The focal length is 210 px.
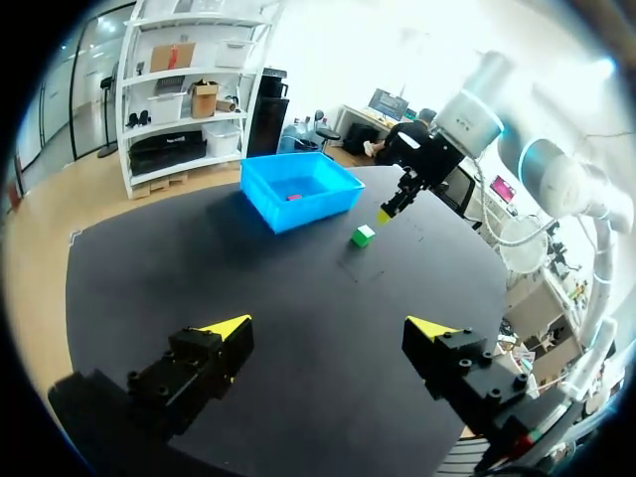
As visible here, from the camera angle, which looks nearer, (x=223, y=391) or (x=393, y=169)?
(x=223, y=391)

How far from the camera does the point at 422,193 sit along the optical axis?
775mm

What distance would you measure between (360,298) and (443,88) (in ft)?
11.555

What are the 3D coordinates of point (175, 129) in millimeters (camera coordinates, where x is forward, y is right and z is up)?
(1309, -1378, 1027)

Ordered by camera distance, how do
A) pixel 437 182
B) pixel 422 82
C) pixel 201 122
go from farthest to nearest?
pixel 422 82 > pixel 201 122 > pixel 437 182

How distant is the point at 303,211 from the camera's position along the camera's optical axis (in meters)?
0.370

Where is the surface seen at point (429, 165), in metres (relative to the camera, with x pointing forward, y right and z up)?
(0.285, 0.160, 0.122)

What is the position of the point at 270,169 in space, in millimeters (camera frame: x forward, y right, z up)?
(439, -128, 166)

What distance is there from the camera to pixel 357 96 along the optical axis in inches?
96.00

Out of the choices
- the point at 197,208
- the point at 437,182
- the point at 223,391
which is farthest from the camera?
the point at 197,208

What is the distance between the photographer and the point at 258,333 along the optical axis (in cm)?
23.8

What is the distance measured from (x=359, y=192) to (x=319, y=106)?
2.375m

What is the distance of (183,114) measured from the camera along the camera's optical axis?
1.104 metres

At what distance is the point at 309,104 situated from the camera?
211.0cm

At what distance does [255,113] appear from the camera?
157.4cm

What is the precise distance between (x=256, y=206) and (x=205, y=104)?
1374 mm

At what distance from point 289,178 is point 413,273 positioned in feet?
1.203

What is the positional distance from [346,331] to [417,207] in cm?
52.7

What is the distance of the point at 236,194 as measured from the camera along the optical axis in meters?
0.409

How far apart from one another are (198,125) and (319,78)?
148.7 cm

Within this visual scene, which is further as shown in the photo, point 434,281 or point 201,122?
point 201,122

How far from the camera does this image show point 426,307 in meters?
0.353
